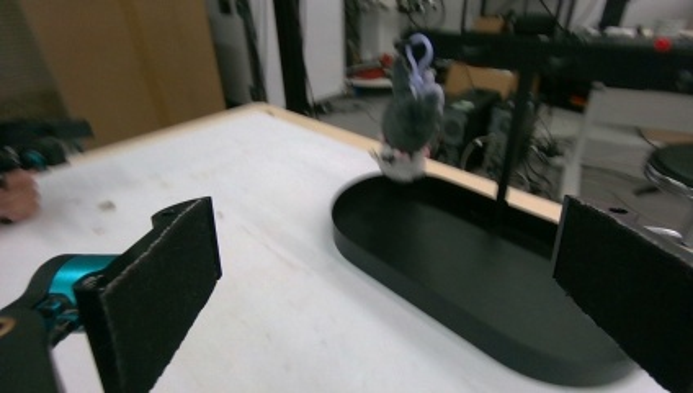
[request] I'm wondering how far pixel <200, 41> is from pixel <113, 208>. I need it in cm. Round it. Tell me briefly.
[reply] The segment joining pixel <113, 208> and pixel <200, 41> has a length of 176 centimeters.
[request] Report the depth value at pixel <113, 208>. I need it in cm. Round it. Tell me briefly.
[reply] Pixel <113, 208> lies at roughly 45 centimeters from the camera.
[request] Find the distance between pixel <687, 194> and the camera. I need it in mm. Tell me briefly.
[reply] From where the picture was taken, pixel <687, 194> is about 831 millimeters away.
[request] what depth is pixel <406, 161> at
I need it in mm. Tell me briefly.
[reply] The range from the camera to pixel <406, 161> is 388 millimeters.
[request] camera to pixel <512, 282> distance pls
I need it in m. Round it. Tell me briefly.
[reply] From where the picture was taken, pixel <512, 282> is about 0.32 meters away.
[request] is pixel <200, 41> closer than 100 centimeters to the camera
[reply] No.
